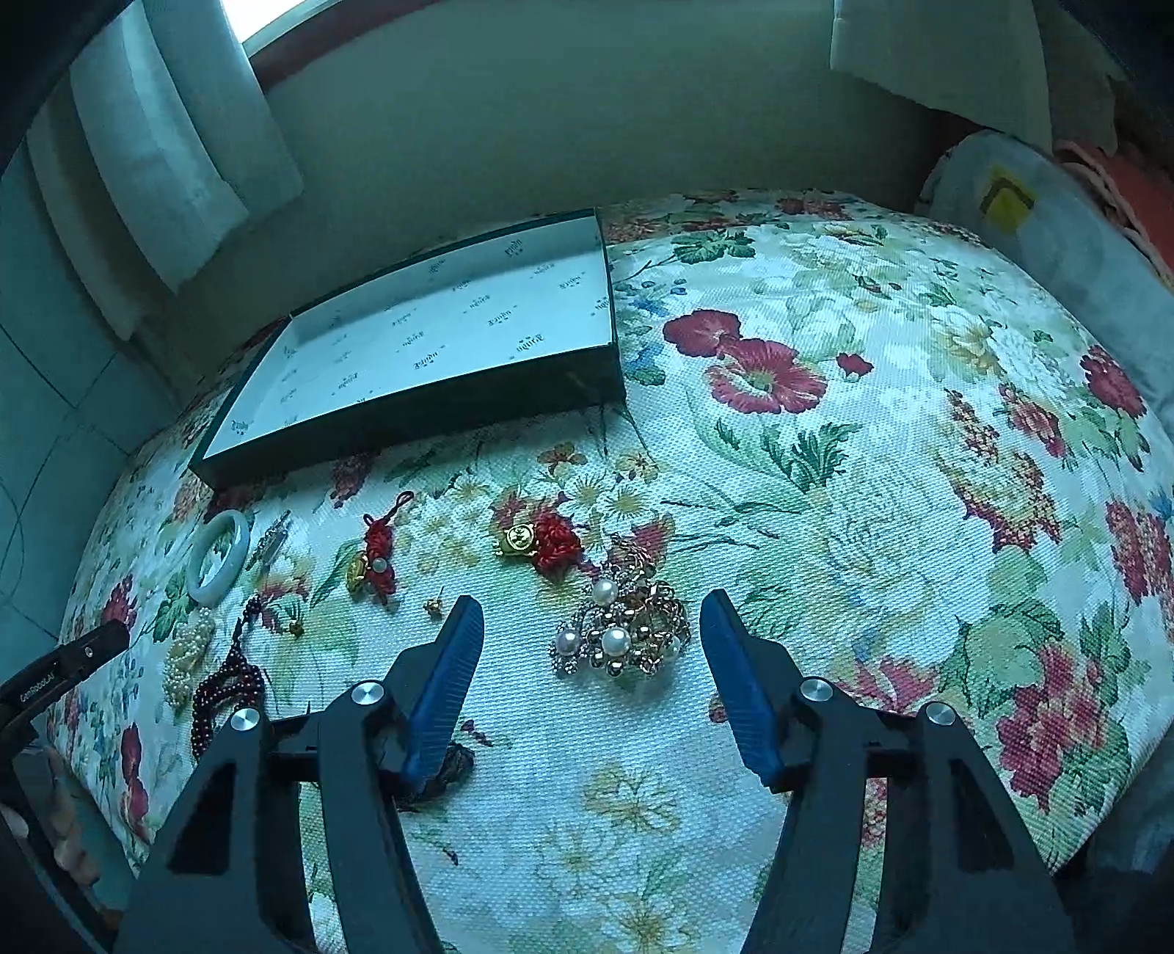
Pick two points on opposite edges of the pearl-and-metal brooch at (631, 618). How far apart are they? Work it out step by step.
Real size ≈ 3.9 cm
Endpoints: (573, 620), (687, 617)
Size in the image = √((687 − 573)² + (620 − 617)²) = 114 px
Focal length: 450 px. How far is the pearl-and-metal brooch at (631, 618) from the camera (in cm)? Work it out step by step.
Distance from the camera = focal length × real size ÷ size in the image = 450 × 3.9 ÷ 114 = 15.4 cm
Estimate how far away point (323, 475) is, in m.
0.24
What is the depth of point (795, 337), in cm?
23.0
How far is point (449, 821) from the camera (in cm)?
12.1
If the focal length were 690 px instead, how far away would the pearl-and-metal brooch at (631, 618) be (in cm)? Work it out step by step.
Distance from the camera = focal length × real size ÷ size in the image = 690 × 3.9 ÷ 114 = 23.6 cm
